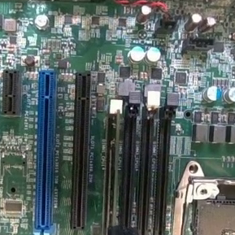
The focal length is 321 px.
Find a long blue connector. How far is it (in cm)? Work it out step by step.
Pixel: (46, 152)
Opposite edges: (43, 230), (48, 70)
Span in pixels = √((48 - 43)² + (230 - 70)²) = 160 px
Physical span ≈ 9.0 cm
Depth = focal length · physical span / span in pixels = 321 · 9.0 / 160 = 18.1 cm
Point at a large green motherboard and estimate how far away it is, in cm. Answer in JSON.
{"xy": [24, 185], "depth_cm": 18.9}
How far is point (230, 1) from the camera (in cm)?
17.7
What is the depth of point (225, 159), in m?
0.192
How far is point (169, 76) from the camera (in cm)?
18.8
